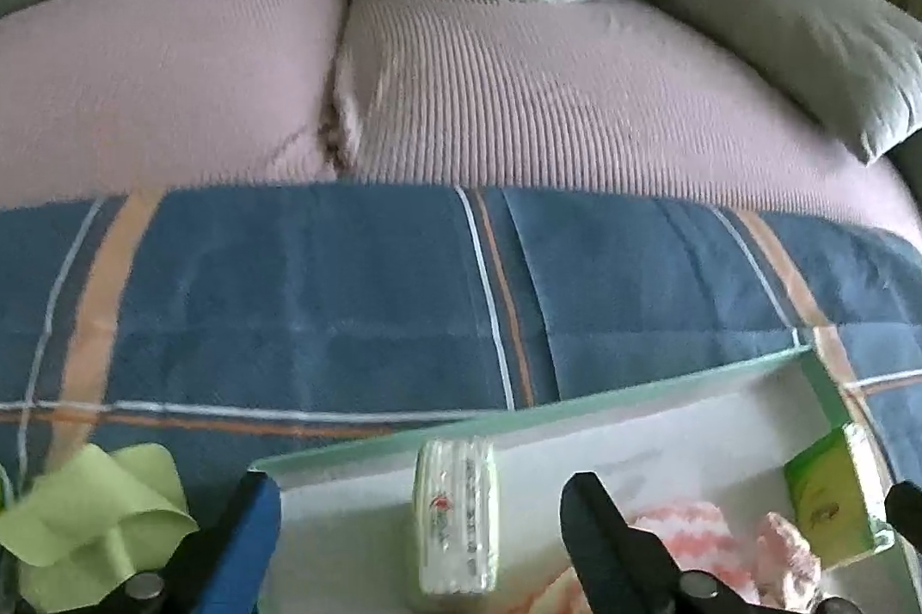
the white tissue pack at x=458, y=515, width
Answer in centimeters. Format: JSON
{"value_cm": 2.4}
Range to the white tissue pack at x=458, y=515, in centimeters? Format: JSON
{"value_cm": 14.1}
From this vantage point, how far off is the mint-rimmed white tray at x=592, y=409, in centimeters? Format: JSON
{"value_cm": 21.1}
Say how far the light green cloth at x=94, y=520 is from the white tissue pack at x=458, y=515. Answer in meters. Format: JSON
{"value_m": 0.113}
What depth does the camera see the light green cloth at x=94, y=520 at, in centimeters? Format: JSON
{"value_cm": 13.7}
